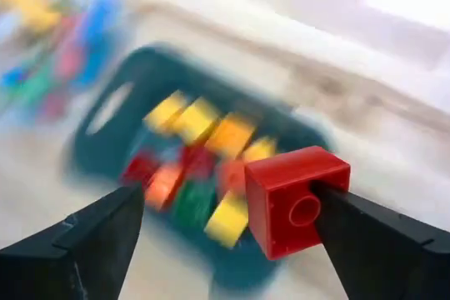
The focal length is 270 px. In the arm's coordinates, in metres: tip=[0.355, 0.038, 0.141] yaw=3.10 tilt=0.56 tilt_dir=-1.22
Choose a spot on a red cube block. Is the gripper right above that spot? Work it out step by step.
Red cube block: at (296, 207)
Spot straight below the gripper: (256, 191)
Offset right in the picture ≈ 0.023 m
Offset up in the picture ≈ -0.005 m
Picture right, in the arm's axes = (cos(yaw), sin(yaw)) = (cos(3.10), sin(3.10)) = (-0.999, 0.042)
Picture up, in the arm's axes = (-sin(yaw), cos(yaw)) = (-0.042, -0.999)
Move = offset right · picture right + offset up · picture up = 0.023 · (-0.999, 0.042) + (-0.005) · (-0.042, -0.999) = (-0.023, 0.006) m
New position = tip + move = (0.355, 0.038) + (-0.023, 0.006) = (0.332, 0.044) m
Distance to move = √((-0.023)² + 0.006²) = 0.024 m
Lined up (within 0.02 m)? 0.024 ≥ 0.02, so no
